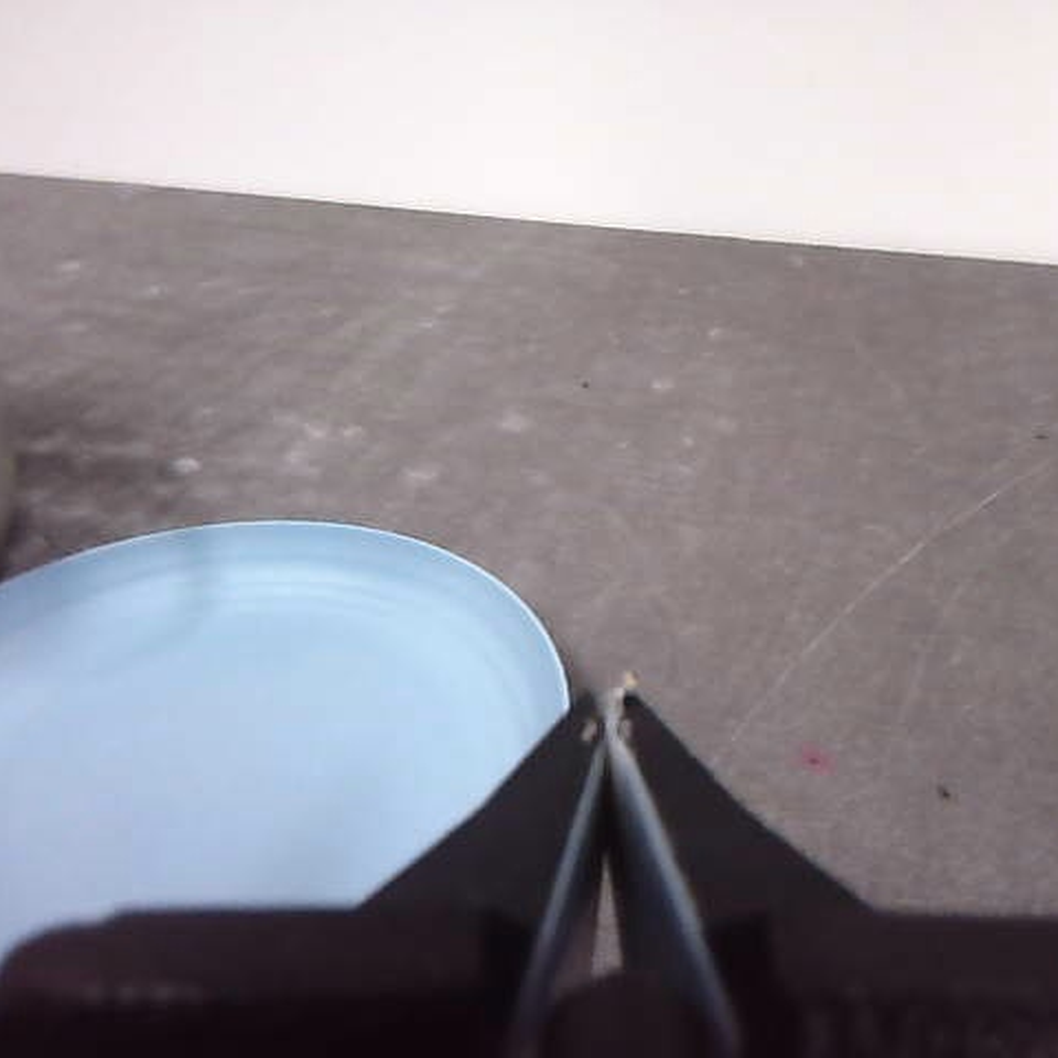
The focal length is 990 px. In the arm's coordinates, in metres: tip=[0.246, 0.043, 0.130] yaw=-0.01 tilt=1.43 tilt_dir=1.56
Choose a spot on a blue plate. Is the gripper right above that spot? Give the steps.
Blue plate: pixel (195, 726)
Spot straight below the gripper: below the image
Error right in the image ≈ -0.114 m
Error up in the image ≈ 0.127 m
Image right, in the arm's axes = (cos(yaw), sin(yaw)) = (cos(-0.01), sin(-0.01)) = (1.000, -0.010)
Image up, in the arm's axes = (-sin(yaw), cos(yaw)) = (0.010, 1.000)
Move = error right · image right + error up · image up = -0.114 · (1.000, -0.010) + 0.127 · (0.010, 1.000) = (-0.113, 0.128) m
New position = tip + move = (0.246, 0.043) + (-0.113, 0.128) = (0.133, 0.171) m
Distance to move = √((-0.113)² + 0.128²) = 0.171 m
Lined up (within 0.02 m)? 0.171 ≥ 0.02, so no
